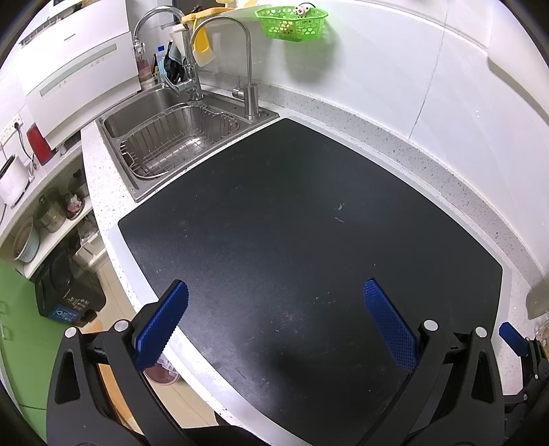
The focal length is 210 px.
**Work out how far the steel sink at (178, 137) is from the camera's viewpoint. Say it as you would aloud.**
Twenty-five inches.

**Work out how far the black mat at (292, 223) is from the camera's viewpoint. Say it as you would aloud.**
Twelve inches.

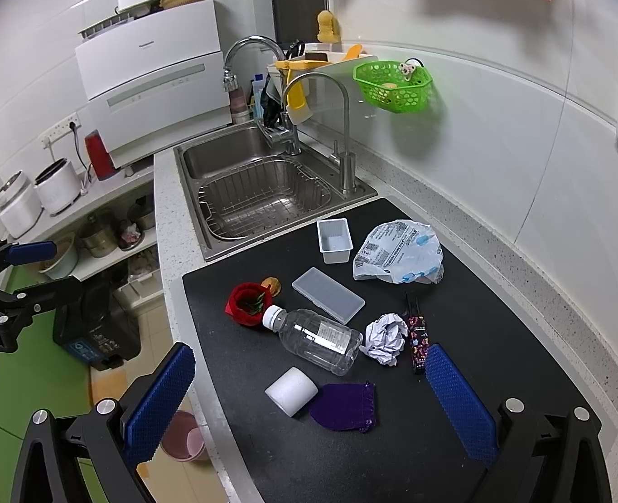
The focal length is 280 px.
**Work out how far the purple pouch at (344, 406) is from the camera's viewpoint. Say it as you would aloud.**
Eleven inches.

**Work out how far the crumpled plastic bag at (401, 254) is from the camera's viewpoint. Say it as you would aloud.**
Seventeen inches.

